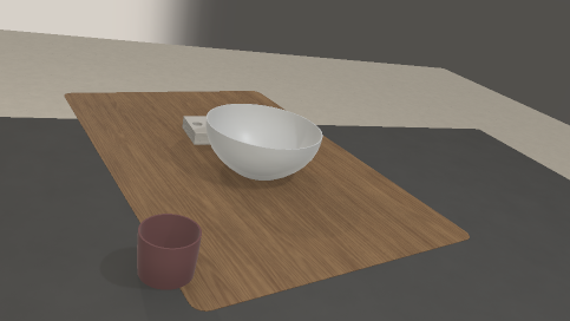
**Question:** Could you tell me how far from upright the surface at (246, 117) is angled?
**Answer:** 16 deg.

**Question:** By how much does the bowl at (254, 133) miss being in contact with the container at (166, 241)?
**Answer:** 180 millimeters.

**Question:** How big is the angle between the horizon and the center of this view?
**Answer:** 24 deg.

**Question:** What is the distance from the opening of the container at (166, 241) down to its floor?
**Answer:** 49 millimeters.

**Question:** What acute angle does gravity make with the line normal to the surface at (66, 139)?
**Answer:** 0 deg.

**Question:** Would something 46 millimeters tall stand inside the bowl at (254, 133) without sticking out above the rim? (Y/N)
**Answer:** Y.

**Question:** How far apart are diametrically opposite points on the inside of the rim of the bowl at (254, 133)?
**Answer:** 180 millimeters.

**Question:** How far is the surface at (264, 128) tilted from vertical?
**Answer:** 29 deg.

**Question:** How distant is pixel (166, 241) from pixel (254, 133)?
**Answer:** 345 millimeters.

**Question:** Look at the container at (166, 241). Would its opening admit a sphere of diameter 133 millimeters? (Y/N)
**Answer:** N.

